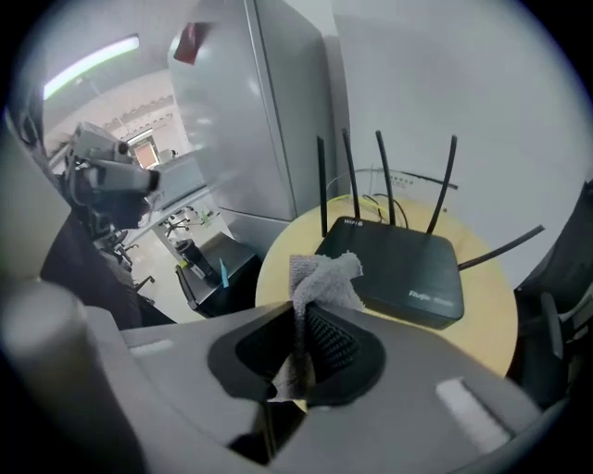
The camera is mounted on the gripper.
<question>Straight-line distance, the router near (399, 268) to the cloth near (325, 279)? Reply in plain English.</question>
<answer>distance from the router near (399, 268) to the cloth near (325, 279) is roughly 154 mm</answer>
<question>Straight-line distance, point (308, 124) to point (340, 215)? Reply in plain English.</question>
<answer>distance from point (308, 124) to point (340, 215) is roughly 346 mm</answer>
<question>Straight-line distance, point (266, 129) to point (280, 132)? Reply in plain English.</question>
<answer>distance from point (266, 129) to point (280, 132) is roughly 42 mm</answer>
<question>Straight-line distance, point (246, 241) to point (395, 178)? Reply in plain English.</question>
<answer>distance from point (246, 241) to point (395, 178) is roughly 746 mm</answer>
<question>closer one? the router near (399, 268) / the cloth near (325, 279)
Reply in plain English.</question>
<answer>Depth-wise, of the router near (399, 268) and the cloth near (325, 279), the nearer is the cloth.</answer>
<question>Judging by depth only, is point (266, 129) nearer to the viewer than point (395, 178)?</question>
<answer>Yes</answer>
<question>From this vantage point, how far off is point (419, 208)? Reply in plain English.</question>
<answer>From where the picture was taken, point (419, 208) is about 361 mm away.</answer>
